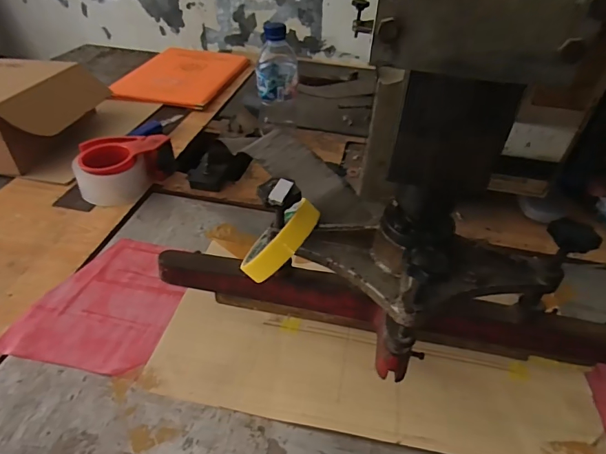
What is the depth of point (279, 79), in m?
0.637
